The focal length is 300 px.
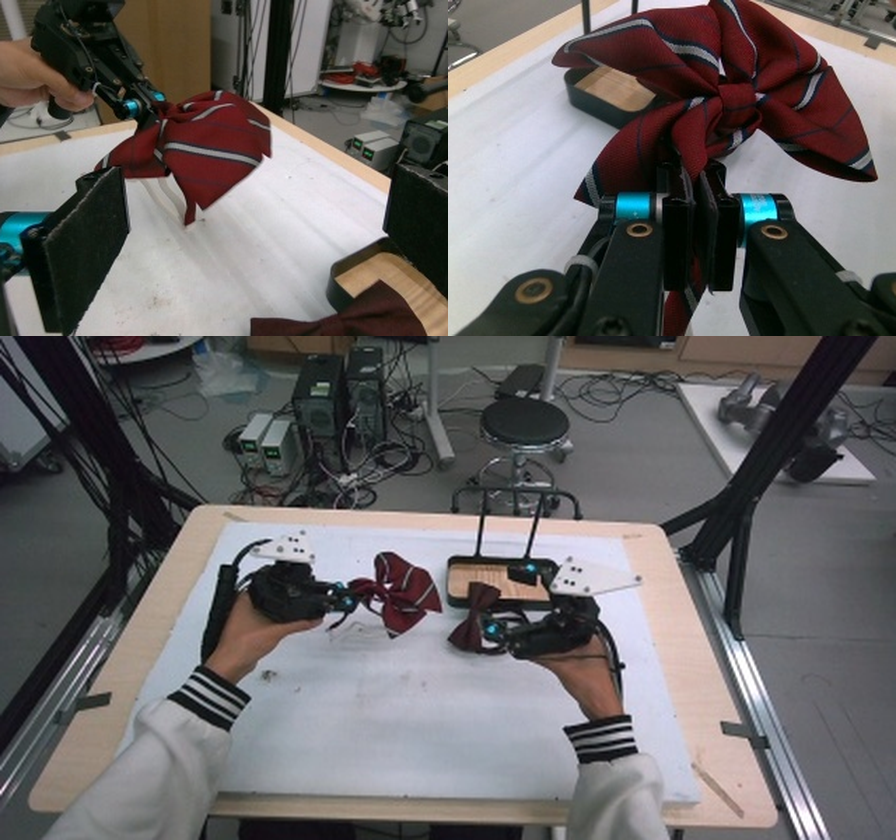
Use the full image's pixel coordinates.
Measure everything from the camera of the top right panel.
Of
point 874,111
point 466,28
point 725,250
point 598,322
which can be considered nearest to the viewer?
point 598,322

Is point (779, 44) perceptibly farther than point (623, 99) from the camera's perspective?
No

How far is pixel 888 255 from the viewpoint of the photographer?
26.4cm

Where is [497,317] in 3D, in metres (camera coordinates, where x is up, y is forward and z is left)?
(-0.025, 0.049, 0.029)

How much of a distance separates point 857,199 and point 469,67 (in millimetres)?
470

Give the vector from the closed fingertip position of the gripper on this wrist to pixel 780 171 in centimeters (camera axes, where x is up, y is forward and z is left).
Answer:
(0.3, 19.3, -10.2)

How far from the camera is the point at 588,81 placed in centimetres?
33.7

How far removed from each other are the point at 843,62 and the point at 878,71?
50 millimetres

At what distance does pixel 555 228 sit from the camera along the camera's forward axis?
0.780 ft

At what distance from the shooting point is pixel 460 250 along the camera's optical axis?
0.218 meters

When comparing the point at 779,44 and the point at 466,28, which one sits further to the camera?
the point at 466,28

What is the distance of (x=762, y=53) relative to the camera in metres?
0.117

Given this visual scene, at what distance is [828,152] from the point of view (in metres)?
0.100

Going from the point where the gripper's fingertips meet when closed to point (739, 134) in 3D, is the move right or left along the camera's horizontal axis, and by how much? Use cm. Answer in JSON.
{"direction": "right", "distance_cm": 2.2}

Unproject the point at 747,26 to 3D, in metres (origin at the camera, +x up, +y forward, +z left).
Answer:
(0.055, 0.118, -0.029)

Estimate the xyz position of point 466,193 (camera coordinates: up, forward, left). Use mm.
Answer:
(-22, 246, 173)

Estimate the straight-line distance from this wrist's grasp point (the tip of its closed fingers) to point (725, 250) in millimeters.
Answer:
36

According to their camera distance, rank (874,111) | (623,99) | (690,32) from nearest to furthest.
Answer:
1. (690,32)
2. (623,99)
3. (874,111)

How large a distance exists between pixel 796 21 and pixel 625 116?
41.4 centimetres

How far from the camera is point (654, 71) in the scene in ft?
0.326

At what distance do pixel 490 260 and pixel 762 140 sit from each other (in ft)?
0.899

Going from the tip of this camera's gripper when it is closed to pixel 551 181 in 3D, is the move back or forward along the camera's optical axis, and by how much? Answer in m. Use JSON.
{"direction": "forward", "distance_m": 0.151}

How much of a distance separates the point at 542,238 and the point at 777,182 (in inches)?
8.51

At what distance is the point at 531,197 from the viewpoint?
252 mm

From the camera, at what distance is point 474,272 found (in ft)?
0.689

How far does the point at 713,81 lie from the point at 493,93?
1.001 ft

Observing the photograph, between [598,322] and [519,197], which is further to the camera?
[519,197]
